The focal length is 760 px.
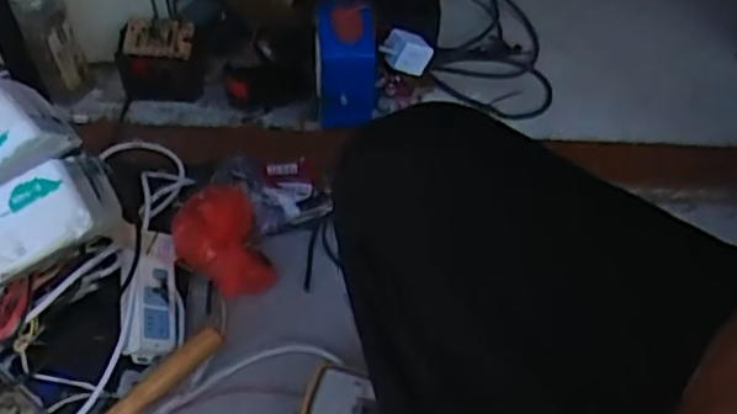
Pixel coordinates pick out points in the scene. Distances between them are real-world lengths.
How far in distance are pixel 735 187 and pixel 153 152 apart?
772mm

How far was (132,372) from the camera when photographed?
0.815m

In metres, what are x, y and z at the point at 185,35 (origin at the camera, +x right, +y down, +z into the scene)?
(-0.244, -0.229, 1.005)

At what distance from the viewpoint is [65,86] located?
1.037m

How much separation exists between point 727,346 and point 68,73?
90.4 centimetres

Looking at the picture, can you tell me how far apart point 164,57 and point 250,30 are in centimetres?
16.3

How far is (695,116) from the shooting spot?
115.1 cm

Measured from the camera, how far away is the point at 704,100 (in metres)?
1.146

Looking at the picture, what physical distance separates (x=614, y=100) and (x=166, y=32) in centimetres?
66.4

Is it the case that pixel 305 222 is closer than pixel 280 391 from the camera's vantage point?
No

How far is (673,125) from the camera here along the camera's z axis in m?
1.153

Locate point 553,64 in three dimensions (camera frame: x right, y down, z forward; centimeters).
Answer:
(28.2, -21.6, 114.8)

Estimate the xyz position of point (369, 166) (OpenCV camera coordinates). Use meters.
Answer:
(0.000, -0.023, 0.441)

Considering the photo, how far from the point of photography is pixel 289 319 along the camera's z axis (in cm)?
87.3

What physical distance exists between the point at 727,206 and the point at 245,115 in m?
0.666

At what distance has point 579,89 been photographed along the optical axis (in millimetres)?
1147

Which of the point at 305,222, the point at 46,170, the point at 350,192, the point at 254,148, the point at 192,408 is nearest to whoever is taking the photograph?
the point at 350,192

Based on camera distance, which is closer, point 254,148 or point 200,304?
point 200,304

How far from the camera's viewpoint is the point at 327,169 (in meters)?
1.009

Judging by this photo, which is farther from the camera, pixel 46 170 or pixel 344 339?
pixel 344 339

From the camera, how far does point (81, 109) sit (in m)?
1.035

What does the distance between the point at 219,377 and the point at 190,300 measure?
11.6cm

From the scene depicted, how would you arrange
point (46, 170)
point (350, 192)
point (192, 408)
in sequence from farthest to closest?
point (192, 408), point (46, 170), point (350, 192)
